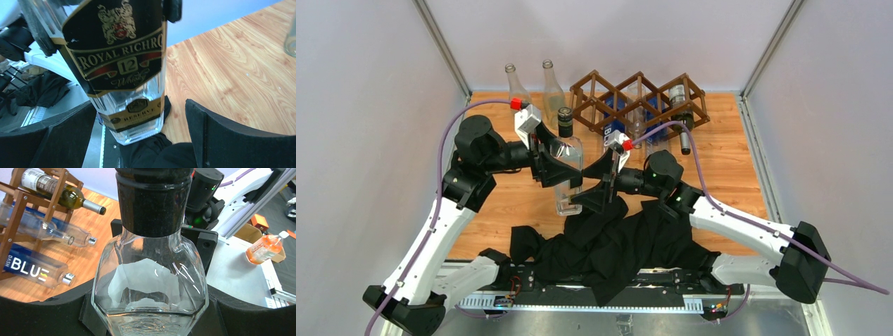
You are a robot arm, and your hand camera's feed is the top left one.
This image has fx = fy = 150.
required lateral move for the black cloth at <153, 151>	right
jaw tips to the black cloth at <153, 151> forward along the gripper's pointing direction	1.2 in
